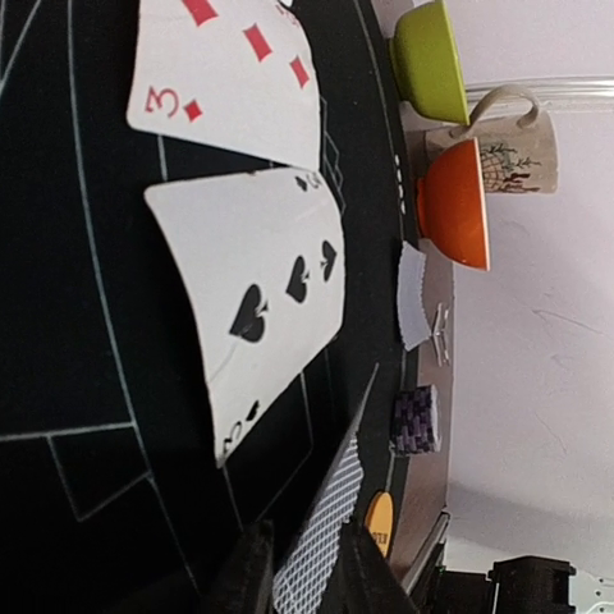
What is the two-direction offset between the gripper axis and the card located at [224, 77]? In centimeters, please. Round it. Shift 2 centimeters to the left and 10 centimeters up.
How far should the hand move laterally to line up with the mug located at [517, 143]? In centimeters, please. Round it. Just about 21 centimeters to the right.
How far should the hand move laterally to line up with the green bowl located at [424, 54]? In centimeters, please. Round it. Just about 8 centimeters to the right.
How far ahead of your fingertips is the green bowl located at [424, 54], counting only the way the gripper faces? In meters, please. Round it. I'd say 0.26 meters.
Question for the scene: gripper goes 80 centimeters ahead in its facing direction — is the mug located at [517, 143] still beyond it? nope
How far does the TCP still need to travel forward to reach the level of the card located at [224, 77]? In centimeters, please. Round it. The card located at [224, 77]: 4 centimeters.
